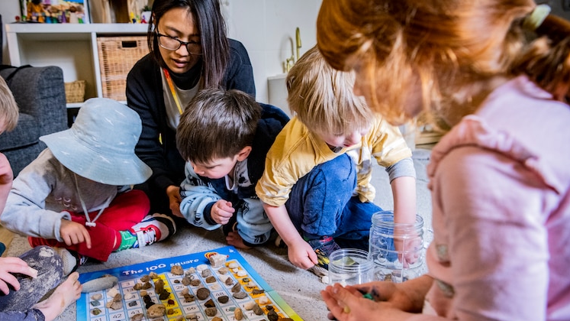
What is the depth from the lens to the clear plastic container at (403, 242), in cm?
111.1
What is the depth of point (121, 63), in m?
2.234
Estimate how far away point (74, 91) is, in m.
2.324
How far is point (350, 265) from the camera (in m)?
1.077
